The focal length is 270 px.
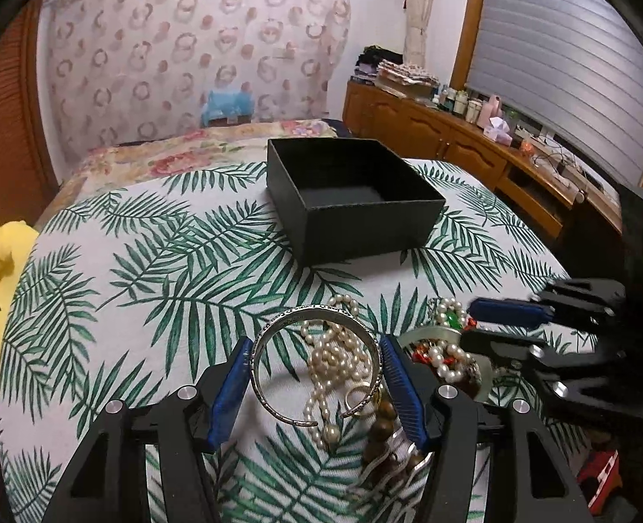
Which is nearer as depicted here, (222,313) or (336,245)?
(222,313)

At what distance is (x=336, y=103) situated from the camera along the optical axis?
1996 millimetres

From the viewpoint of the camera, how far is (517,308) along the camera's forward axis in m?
0.136

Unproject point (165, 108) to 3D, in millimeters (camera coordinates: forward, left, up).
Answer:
(1444, 1123, 1134)

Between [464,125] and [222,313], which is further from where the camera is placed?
[464,125]

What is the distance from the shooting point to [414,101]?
1.404 metres

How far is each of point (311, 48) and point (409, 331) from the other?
2.175 metres

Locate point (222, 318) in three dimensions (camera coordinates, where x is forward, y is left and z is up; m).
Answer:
(0.165, 0.066, -0.038)

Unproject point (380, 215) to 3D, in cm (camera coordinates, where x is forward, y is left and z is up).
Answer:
(19.1, -4.4, 3.4)

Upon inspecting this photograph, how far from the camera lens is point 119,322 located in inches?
5.73

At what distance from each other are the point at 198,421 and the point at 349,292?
0.149 metres

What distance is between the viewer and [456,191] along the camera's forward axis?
357 mm

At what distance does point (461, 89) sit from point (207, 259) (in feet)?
6.806

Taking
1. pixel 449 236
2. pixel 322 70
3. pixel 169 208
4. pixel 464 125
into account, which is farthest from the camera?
pixel 322 70

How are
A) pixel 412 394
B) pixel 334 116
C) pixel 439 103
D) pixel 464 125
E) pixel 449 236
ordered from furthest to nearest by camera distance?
1. pixel 334 116
2. pixel 439 103
3. pixel 464 125
4. pixel 449 236
5. pixel 412 394

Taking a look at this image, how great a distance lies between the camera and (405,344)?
0.536 feet

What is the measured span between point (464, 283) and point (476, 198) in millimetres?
213

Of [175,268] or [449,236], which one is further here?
[449,236]

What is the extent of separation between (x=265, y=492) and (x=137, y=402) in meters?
0.090

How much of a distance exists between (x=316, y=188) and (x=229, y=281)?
155mm

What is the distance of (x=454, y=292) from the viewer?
214mm

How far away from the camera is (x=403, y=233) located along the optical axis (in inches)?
8.58

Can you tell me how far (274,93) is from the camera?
1.728 metres
